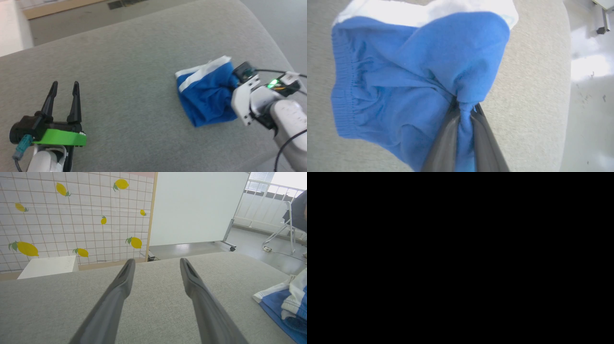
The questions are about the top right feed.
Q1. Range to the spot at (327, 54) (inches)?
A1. Approximately 4.8 in

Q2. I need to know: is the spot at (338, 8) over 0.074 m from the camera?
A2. Yes

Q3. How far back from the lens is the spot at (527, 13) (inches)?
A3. Approximately 8.4 in

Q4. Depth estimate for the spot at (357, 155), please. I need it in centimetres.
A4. Approximately 12.5 cm

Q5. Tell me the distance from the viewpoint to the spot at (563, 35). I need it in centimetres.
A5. Approximately 23.3 cm

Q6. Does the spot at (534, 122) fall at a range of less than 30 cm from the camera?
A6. Yes

